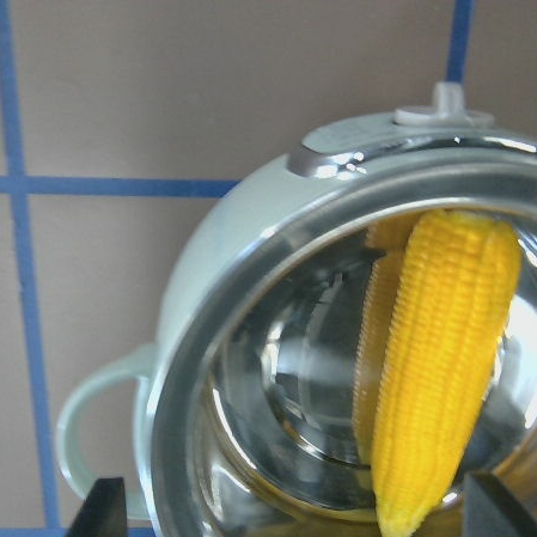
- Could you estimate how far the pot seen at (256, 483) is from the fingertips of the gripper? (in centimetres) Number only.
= 13.8
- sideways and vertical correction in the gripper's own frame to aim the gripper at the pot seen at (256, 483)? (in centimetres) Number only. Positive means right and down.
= [-0.8, 5.8]
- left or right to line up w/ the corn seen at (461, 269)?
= right
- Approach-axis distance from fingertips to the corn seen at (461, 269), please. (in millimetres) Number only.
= 84
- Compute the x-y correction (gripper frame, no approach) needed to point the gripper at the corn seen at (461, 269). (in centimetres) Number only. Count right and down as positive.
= [8.0, -5.7]
